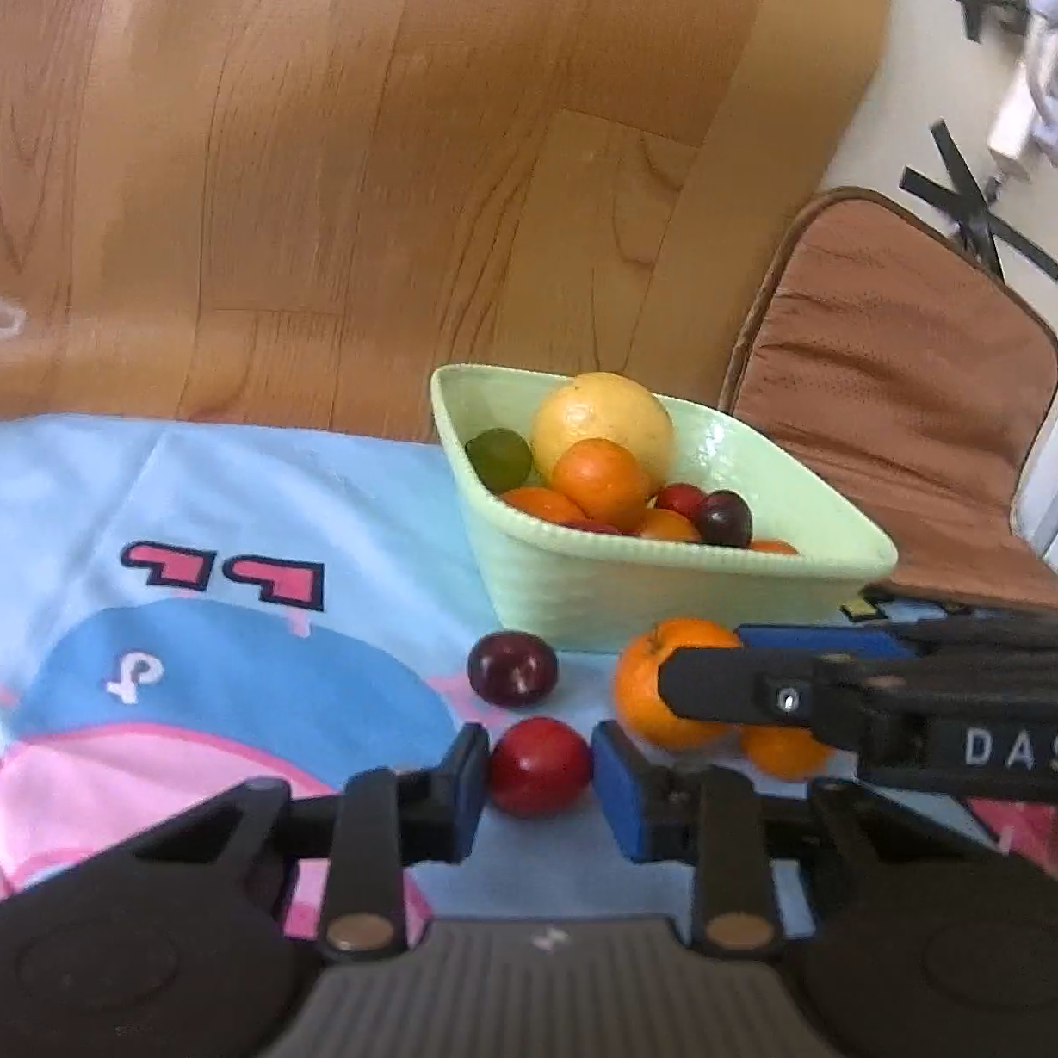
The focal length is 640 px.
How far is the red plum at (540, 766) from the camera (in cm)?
15.7
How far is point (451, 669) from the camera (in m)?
0.20
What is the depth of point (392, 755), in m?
0.16
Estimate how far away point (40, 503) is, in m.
0.20
